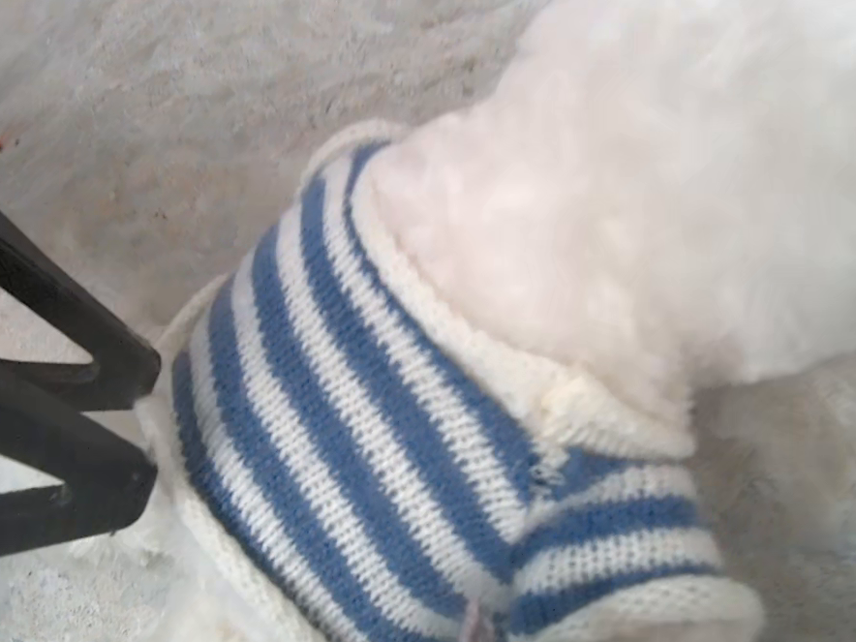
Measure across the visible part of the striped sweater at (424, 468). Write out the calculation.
Actual size ≈ 10.5 cm
Edge pixels: (237, 270), (567, 619)
Size in pixels = √((567 − 237)² + (619 − 270)²) = 480 px
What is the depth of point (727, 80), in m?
0.118
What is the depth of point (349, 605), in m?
0.131
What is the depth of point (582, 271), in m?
0.127
